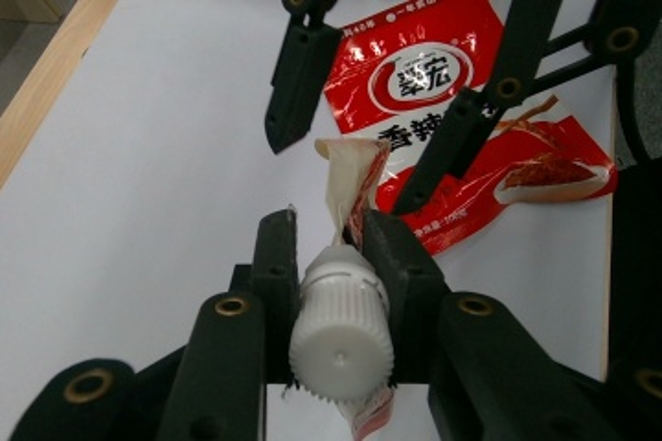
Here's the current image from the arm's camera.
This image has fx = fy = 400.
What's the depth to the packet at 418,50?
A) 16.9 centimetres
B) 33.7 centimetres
B
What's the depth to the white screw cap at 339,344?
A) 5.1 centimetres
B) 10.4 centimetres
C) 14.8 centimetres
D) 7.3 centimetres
D
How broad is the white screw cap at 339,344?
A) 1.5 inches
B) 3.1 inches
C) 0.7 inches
C
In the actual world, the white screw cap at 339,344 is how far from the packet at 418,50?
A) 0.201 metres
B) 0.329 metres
B
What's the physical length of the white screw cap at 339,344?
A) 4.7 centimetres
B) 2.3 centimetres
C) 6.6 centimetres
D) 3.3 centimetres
D
